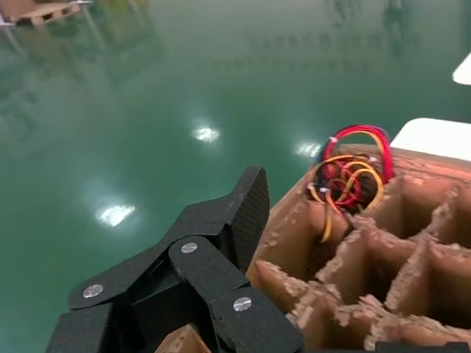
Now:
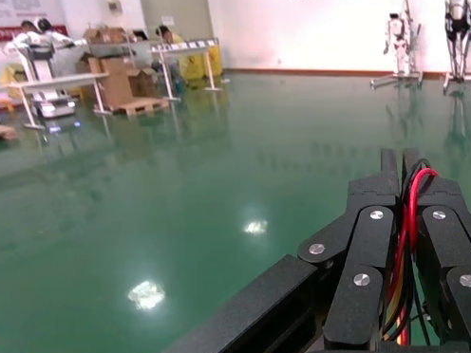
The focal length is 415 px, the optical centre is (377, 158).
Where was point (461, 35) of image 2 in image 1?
out of view
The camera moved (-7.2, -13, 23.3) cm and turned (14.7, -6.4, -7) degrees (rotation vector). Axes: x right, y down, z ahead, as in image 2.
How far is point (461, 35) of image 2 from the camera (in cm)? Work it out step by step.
Match in image 1: out of view, so can't triangulate
Depth: about 661.9 cm
